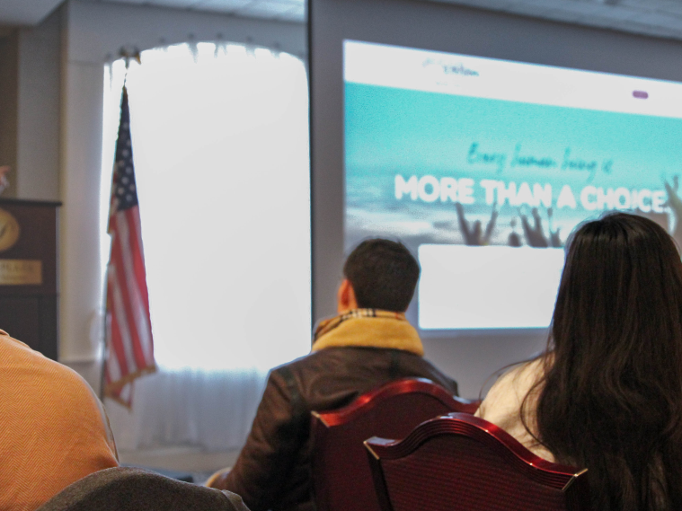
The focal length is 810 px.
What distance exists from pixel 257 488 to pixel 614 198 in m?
3.67

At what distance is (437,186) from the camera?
453cm

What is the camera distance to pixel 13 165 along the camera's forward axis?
5047 mm

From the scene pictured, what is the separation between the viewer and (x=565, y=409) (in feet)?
3.99

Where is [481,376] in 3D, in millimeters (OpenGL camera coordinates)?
(831, -719, -4777)

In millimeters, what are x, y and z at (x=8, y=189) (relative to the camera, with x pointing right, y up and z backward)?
(-2071, 414, -5047)

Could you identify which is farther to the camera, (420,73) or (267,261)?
(267,261)

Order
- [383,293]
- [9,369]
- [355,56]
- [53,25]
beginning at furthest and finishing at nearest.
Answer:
[53,25]
[355,56]
[383,293]
[9,369]

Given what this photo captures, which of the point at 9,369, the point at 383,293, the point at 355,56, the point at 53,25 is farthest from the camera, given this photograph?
the point at 53,25

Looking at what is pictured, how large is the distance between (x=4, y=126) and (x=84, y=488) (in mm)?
4871

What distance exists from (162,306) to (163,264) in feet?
0.88

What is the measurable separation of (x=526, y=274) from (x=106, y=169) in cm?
267

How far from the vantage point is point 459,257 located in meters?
4.56

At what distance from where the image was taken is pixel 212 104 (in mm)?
5333

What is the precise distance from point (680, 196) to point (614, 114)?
74 centimetres

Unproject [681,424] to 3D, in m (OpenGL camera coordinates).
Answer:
(0.50, -0.25, -1.17)

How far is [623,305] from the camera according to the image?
48.5 inches

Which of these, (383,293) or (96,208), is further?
(96,208)

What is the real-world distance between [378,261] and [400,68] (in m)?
2.45

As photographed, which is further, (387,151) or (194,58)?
(194,58)

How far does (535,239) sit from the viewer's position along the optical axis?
478 cm

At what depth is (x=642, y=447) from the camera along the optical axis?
3.86 feet

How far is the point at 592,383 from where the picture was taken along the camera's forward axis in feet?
3.95
